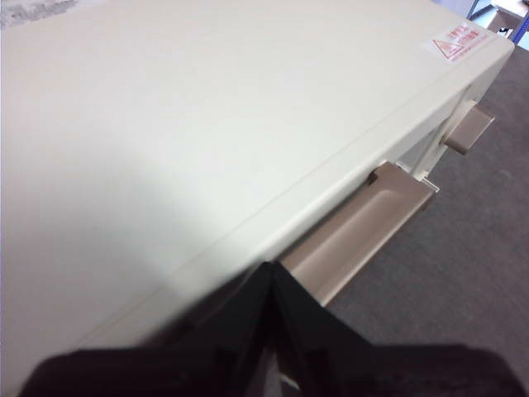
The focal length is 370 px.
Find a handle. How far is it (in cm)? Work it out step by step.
Position in the image: (360, 227)
Edge pixels: (340, 210), (378, 249)
Size in pixels = sqrt((378 - 340)^2 + (249 - 210)^2) = 54 px
True size: about 2.3 cm
Distance from the camera = focal length * true size / size in pixels = 370 * 2.3 / 54 = 15.8 cm
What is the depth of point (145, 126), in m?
0.158
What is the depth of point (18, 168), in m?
0.140
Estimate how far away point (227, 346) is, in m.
0.079
